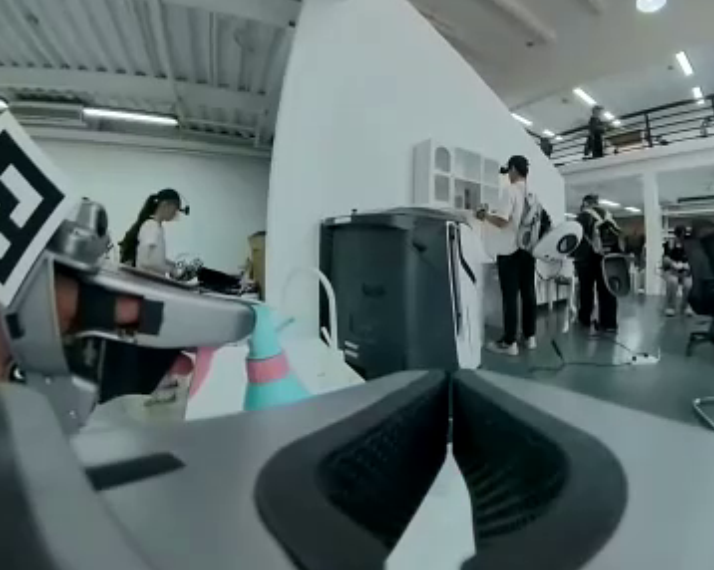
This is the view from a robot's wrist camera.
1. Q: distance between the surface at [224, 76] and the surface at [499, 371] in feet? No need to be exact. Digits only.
11
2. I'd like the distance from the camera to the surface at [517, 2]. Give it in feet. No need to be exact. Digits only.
11
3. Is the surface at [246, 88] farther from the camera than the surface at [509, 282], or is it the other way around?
surface at [246, 88]
